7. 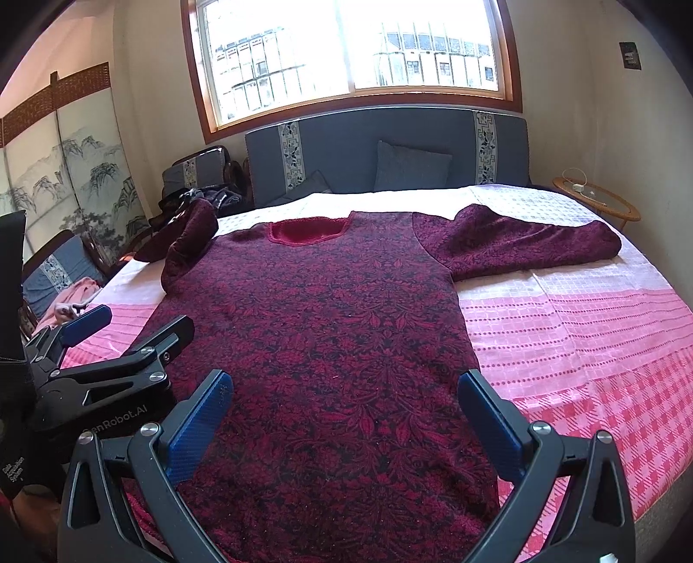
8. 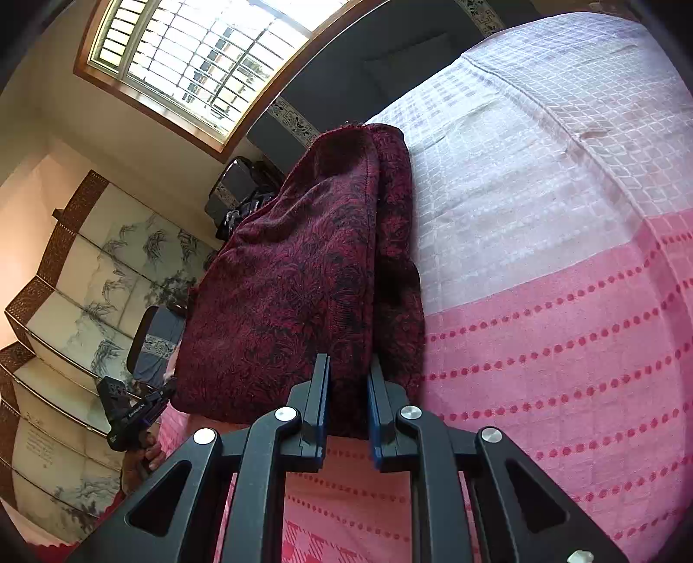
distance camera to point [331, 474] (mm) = 122
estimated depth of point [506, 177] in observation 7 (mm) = 1124
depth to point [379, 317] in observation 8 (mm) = 133
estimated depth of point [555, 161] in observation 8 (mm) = 101
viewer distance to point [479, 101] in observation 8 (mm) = 182
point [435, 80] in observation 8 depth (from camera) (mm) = 286
